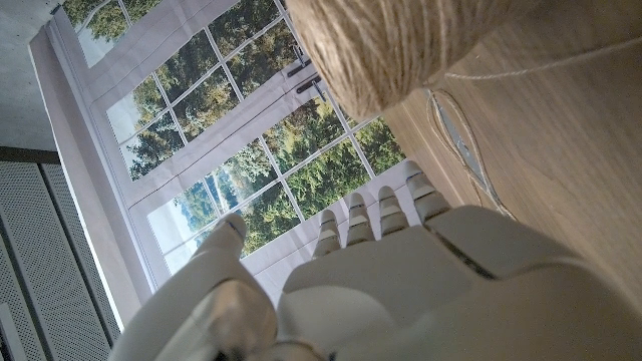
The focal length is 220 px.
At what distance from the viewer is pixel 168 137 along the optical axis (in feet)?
2.10

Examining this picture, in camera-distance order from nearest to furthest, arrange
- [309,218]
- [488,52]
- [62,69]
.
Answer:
[488,52], [309,218], [62,69]

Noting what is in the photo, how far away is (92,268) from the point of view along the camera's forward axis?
118.5 centimetres

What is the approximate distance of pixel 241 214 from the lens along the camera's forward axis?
1.930ft

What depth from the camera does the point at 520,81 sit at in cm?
14.3

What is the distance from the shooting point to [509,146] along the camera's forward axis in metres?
0.18

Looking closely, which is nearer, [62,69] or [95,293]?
[62,69]

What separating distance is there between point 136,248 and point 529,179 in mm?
860

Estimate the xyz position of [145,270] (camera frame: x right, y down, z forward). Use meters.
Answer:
(-0.492, 0.224, 0.646)

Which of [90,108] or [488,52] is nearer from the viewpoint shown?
[488,52]

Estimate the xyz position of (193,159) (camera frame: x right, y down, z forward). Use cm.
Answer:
(-34.2, -6.7, 62.1)

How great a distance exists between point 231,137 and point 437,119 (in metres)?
0.50

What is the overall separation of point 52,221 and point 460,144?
176.4cm

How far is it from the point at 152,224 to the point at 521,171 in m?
0.79

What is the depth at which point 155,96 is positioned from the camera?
2.141ft

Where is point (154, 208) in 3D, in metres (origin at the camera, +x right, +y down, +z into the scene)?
(-0.461, 0.058, 0.639)

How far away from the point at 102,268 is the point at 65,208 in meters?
0.93

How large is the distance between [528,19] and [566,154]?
79 mm

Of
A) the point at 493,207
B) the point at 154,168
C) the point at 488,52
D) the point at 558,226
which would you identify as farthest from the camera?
the point at 154,168

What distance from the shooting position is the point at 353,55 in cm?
7.8

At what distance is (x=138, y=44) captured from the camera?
0.67 metres

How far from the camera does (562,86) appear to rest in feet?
0.40

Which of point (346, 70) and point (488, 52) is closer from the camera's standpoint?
point (346, 70)
